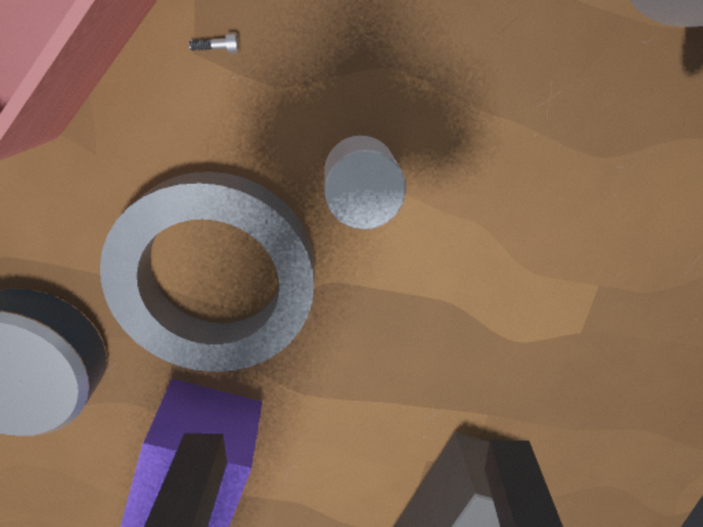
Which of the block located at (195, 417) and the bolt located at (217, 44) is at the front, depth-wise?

the bolt

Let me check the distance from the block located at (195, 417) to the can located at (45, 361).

88 millimeters

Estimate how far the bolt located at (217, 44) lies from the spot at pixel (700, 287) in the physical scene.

318 millimeters

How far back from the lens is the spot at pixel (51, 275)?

293 millimeters

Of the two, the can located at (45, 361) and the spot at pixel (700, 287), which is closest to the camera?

the can located at (45, 361)

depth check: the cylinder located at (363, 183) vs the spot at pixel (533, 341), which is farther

the spot at pixel (533, 341)

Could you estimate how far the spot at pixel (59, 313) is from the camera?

286 millimeters

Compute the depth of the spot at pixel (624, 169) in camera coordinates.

285 millimeters

